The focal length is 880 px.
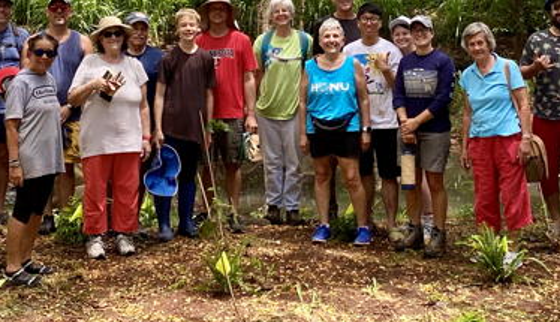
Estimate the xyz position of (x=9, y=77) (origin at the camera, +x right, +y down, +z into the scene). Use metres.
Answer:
(-1.79, -0.56, 5.81)

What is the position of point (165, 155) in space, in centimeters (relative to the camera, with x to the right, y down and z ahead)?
(-82, -4, 629)

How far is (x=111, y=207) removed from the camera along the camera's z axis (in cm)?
610

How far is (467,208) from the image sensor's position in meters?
8.28

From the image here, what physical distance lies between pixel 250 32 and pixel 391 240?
7.66 m

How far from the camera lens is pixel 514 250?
5.70m

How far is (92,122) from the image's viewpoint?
5820 millimetres

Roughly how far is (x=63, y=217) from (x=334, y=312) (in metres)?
2.38

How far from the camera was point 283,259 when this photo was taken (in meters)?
5.78

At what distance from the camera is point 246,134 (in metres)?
6.81

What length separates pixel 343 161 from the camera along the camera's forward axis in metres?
6.25

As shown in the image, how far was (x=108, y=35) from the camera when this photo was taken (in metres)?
5.75

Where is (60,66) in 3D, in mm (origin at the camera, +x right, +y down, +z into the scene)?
(-1577, -678, 6298)

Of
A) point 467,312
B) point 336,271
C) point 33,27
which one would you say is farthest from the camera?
point 33,27

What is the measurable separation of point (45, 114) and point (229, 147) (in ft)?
5.83

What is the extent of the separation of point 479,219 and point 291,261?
1269 mm

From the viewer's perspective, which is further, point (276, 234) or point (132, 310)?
point (276, 234)

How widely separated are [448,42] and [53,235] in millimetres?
8749

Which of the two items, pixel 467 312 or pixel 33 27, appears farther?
pixel 33 27

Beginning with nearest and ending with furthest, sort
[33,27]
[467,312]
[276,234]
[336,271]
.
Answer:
1. [467,312]
2. [336,271]
3. [276,234]
4. [33,27]

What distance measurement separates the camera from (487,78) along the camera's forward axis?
5.69 meters

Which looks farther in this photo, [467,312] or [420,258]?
[420,258]

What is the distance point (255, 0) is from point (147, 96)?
7.64 m
